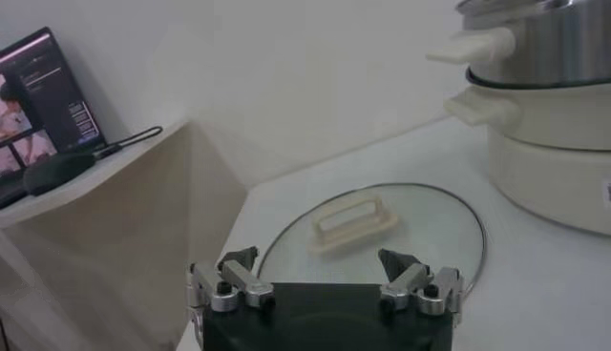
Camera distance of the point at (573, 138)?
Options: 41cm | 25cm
25cm
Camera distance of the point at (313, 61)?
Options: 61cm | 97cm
61cm
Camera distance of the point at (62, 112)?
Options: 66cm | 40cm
66cm
